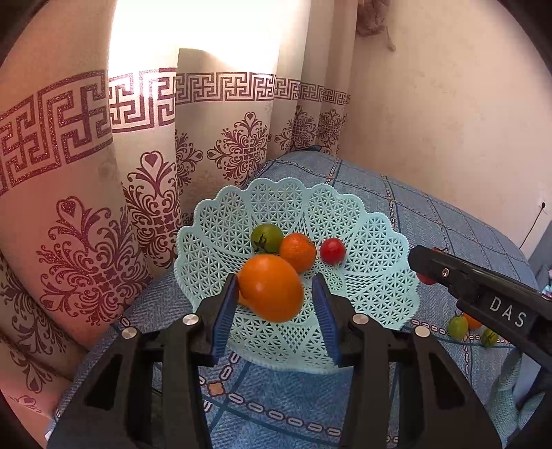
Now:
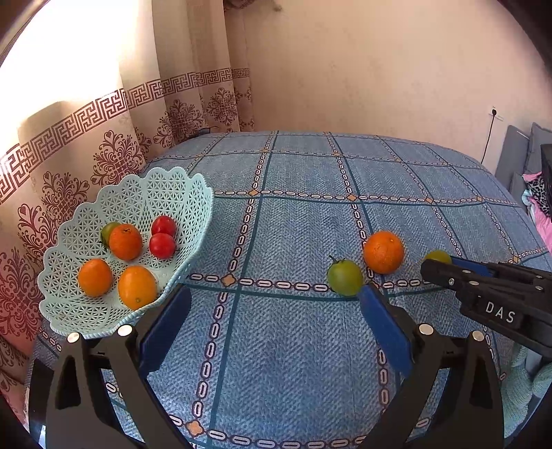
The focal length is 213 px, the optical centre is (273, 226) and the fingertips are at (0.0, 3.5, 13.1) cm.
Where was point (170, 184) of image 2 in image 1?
[339, 208]
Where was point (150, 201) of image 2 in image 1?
[309, 214]
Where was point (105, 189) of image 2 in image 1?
[261, 181]
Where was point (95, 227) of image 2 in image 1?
[239, 219]
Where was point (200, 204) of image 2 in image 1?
[378, 242]
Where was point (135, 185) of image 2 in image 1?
[295, 191]
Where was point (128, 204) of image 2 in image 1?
[282, 208]
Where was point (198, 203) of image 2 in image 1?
[375, 239]
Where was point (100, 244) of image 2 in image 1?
[243, 240]
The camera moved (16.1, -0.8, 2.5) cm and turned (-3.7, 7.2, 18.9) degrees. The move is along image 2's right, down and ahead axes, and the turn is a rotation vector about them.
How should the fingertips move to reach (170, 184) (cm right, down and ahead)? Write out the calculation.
Same point in image 1: (339, 208)
Lens distortion: too large to triangulate
Depth by eye ≈ 23.4 cm
Right of the camera ≈ -12.6 cm
Down from the camera ≈ -5.1 cm
From the fingertips = (right, down, depth) − fingertips = (-12.6, -5.1, 23.4) − (0.0, 3.5, 13.1) = (-12.6, -8.6, 10.3) cm
Would closing now pinch that exact spot? no
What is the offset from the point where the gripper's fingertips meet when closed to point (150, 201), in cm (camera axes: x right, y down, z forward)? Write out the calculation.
Same point in image 1: (309, 214)
Lens distortion: too large to triangulate
Depth by eye ≈ 23.8 cm
Right of the camera ≈ -15.8 cm
Down from the camera ≈ -3.2 cm
From the fingertips = (right, down, depth) − fingertips = (-15.8, -3.2, 23.8) − (0.0, 3.5, 13.1) = (-15.8, -6.7, 10.7) cm
Would closing now pinch that exact spot? no
